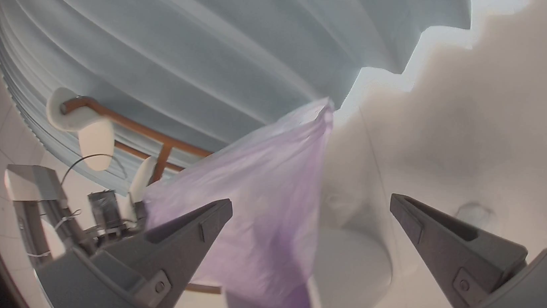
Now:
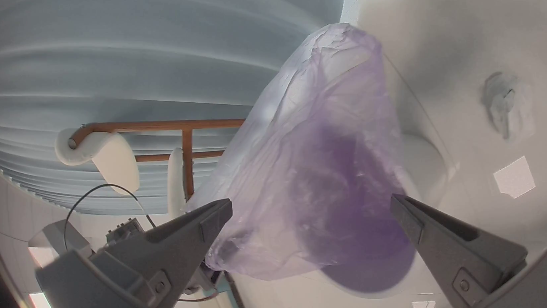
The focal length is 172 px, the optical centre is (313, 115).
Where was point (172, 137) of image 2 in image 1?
[152, 141]
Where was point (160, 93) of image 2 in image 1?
[158, 100]
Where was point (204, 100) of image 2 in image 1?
[194, 124]
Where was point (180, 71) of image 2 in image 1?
[183, 89]
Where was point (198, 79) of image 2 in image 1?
[196, 103]
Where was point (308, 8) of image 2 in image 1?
[315, 82]
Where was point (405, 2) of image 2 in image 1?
[408, 104]
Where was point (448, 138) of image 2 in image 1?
[405, 252]
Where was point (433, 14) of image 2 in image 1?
[431, 126]
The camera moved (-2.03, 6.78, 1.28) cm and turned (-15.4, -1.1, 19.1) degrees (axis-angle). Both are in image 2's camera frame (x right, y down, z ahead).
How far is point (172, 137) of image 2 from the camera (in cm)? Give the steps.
Same point in image 1: (152, 141)
Lens distortion: too large to triangulate
Depth by eye ≈ 58.1 cm
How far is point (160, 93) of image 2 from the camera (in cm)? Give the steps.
Same point in image 1: (158, 100)
Lens distortion: too large to triangulate
Depth by eye ≈ 39.8 cm
